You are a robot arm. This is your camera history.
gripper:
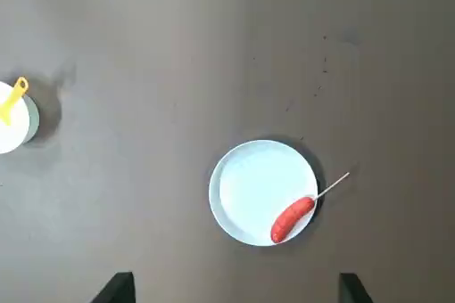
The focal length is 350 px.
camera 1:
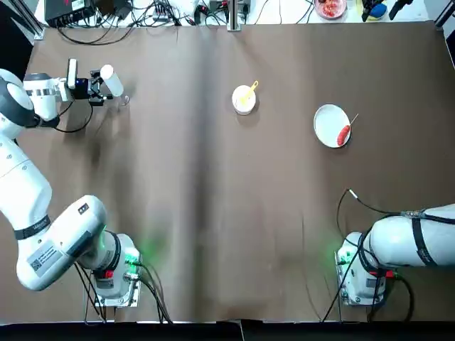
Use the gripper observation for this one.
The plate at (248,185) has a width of 0.187 metres.
